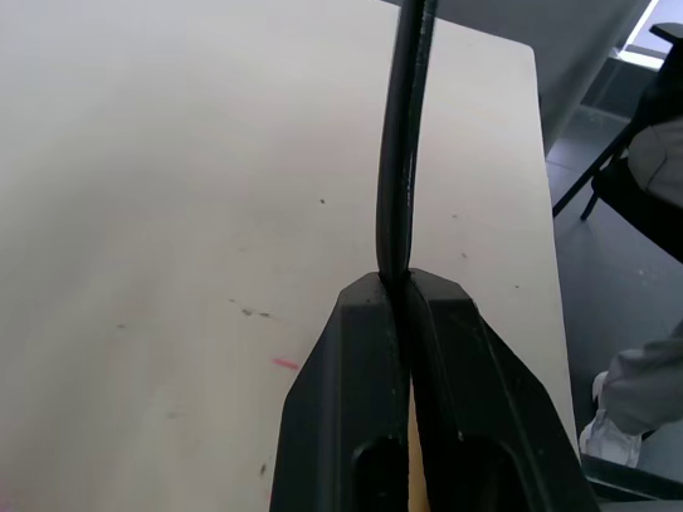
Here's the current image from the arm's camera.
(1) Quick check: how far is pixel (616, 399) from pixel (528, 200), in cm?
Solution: 79.0 cm
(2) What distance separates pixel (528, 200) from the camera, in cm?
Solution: 35.3 cm
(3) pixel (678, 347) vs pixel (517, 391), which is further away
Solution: Pixel (678, 347)
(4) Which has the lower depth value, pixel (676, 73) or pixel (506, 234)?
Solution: Pixel (506, 234)
